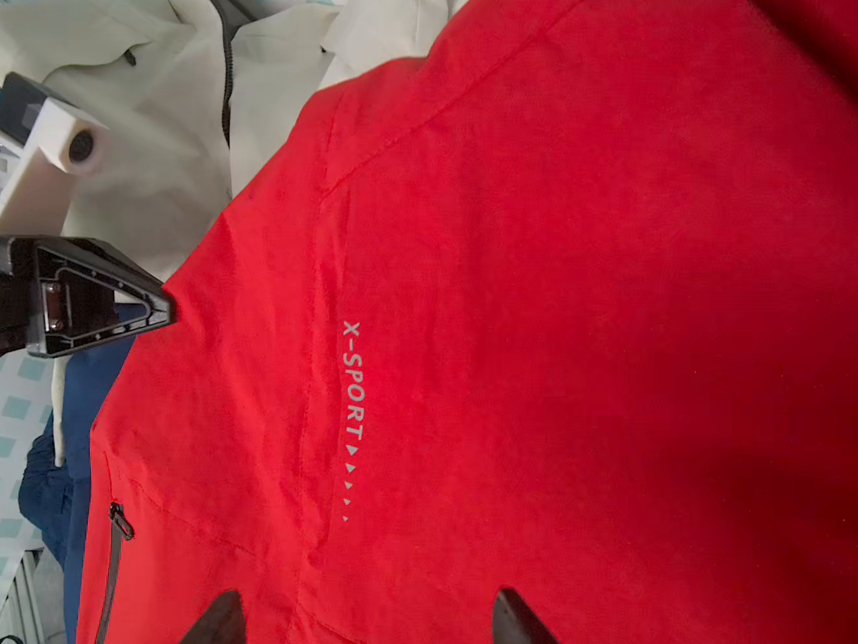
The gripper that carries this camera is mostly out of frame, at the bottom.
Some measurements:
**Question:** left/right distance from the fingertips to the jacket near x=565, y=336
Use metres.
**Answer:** right: 0.064

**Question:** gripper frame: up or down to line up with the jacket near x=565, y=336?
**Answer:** up

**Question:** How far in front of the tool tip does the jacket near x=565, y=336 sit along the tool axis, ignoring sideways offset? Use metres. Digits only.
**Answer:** 0.072

